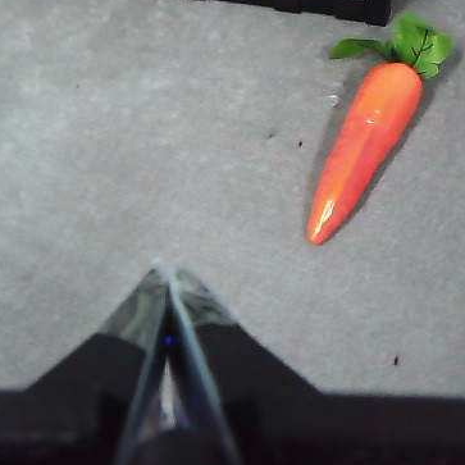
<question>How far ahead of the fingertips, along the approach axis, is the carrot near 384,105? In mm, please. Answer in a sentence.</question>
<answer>Counting only the direction the gripper points, the carrot near 384,105 is ahead of the jaw tips by 263mm.</answer>
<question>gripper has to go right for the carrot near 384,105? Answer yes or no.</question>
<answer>Yes</answer>
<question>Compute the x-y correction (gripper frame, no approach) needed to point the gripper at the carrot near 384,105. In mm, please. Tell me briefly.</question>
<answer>Shift 146mm to the right and 29mm down.</answer>
